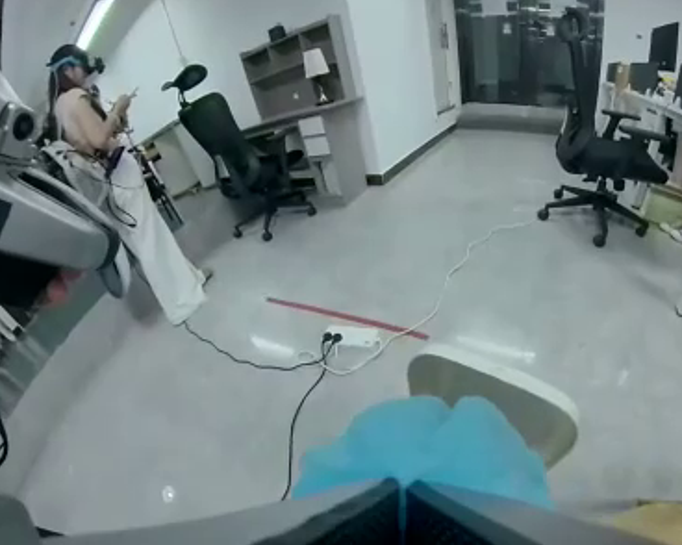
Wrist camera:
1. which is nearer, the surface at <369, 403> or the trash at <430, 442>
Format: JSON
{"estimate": "trash at <430, 442>"}
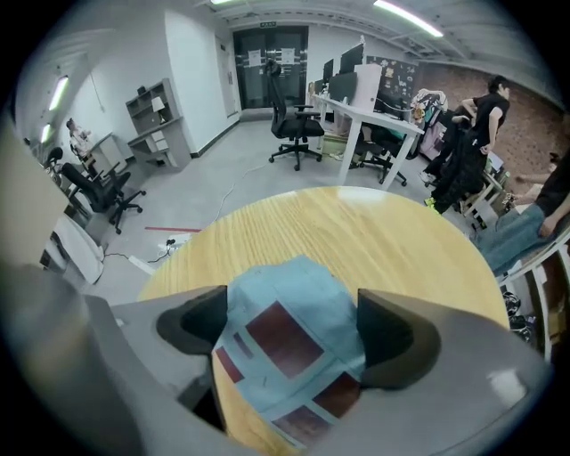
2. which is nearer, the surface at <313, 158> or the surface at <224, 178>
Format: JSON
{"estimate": "surface at <224, 178>"}
